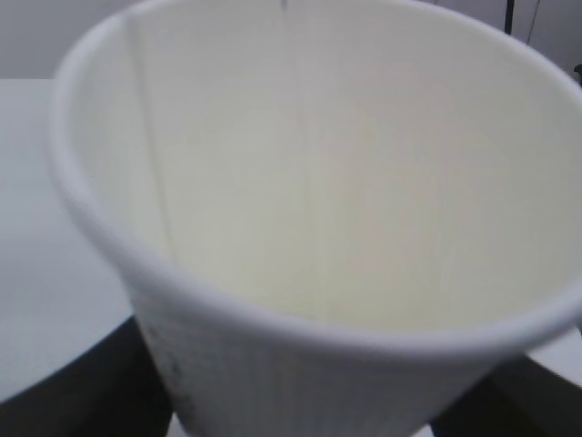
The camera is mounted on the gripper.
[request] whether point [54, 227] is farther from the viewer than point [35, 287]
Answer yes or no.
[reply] Yes
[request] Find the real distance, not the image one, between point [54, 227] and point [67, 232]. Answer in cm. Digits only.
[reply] 1.3
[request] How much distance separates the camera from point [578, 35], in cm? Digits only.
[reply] 118.1
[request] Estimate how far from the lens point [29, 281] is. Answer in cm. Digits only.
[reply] 27.9
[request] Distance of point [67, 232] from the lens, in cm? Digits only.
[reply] 31.9
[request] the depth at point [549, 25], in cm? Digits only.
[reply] 117.7
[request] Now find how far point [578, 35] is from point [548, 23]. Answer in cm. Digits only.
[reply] 8.8
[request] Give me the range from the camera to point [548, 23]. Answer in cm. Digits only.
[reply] 117.6
